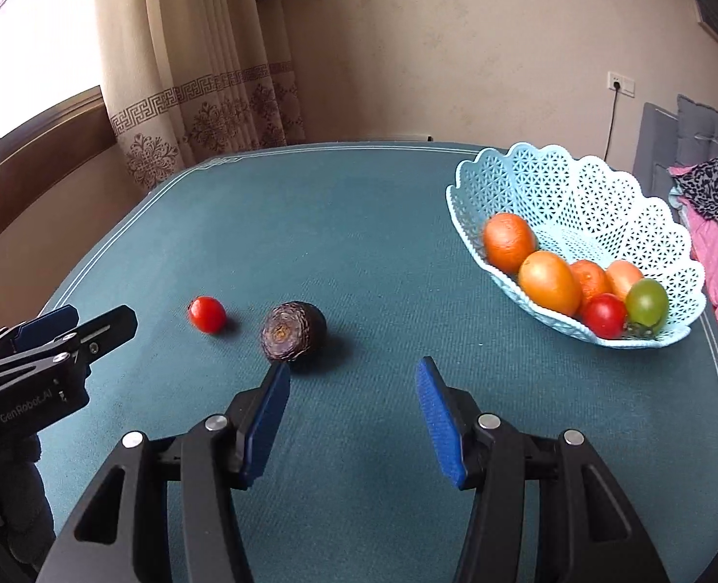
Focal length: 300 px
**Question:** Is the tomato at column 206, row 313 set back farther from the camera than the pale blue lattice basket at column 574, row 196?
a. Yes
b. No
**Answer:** b. No

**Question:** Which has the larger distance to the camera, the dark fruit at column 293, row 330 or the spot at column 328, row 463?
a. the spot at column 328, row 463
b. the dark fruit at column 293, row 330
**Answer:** b. the dark fruit at column 293, row 330

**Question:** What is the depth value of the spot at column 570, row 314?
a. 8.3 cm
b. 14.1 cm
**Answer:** b. 14.1 cm

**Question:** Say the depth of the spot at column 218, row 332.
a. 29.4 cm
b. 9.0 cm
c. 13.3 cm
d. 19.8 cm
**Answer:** d. 19.8 cm

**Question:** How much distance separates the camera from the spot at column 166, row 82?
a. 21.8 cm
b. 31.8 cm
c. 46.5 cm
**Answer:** c. 46.5 cm

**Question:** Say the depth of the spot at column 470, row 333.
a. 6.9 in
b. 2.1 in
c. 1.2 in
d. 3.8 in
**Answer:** a. 6.9 in

